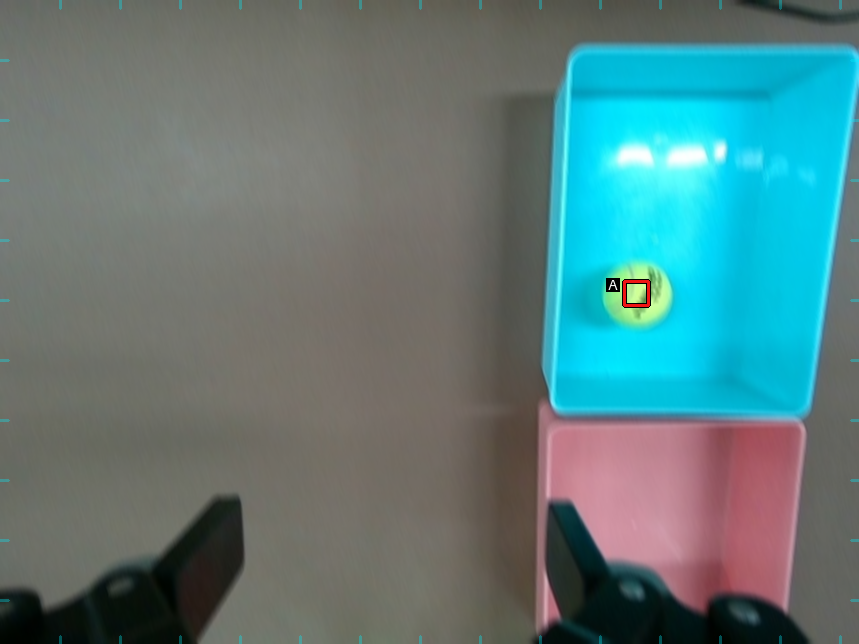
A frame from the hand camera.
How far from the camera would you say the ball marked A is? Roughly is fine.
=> 20 inches.
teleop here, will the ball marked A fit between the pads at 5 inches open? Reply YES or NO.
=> YES
